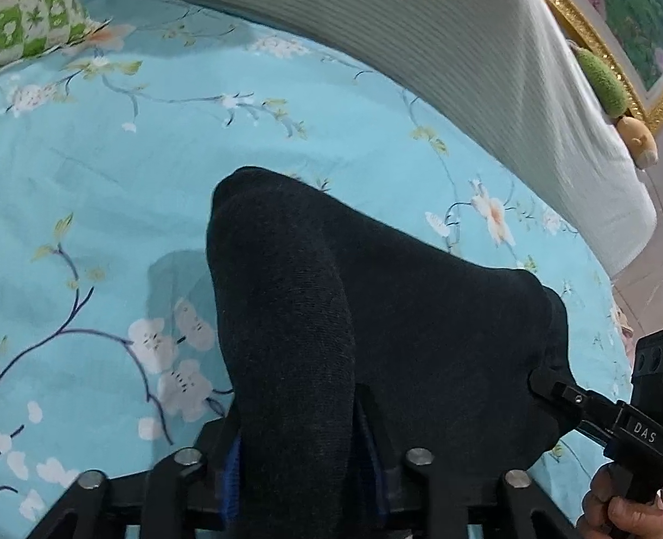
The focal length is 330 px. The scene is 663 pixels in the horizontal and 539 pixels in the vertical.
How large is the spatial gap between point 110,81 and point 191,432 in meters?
0.29

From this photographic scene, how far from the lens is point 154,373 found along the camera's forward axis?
126mm

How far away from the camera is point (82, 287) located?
0.422 ft

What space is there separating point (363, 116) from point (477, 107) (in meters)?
0.25

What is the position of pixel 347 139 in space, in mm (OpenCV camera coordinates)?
(19, -138, 336)

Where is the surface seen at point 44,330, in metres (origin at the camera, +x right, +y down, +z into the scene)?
(-0.128, 0.023, 0.107)

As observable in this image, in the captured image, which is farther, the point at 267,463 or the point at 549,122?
the point at 549,122

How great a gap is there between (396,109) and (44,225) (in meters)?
0.42

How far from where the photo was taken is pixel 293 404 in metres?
0.09

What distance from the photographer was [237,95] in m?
0.29

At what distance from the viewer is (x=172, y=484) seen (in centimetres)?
5.8

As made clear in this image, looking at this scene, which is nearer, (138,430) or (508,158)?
(138,430)

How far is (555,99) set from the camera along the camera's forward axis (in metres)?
0.46

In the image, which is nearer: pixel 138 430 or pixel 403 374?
pixel 138 430

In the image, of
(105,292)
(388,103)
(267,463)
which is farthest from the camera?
(388,103)

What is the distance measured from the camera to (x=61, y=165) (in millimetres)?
155

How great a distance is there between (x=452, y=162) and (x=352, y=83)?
17.5cm

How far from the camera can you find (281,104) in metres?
0.31

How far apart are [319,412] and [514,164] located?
63.4 centimetres

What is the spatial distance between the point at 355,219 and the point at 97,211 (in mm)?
144

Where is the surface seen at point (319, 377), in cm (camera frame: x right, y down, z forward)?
(-0.3, 3.1, 9.4)

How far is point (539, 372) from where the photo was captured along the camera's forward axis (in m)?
0.19

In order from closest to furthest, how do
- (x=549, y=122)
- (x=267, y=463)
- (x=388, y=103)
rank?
(x=267, y=463), (x=388, y=103), (x=549, y=122)
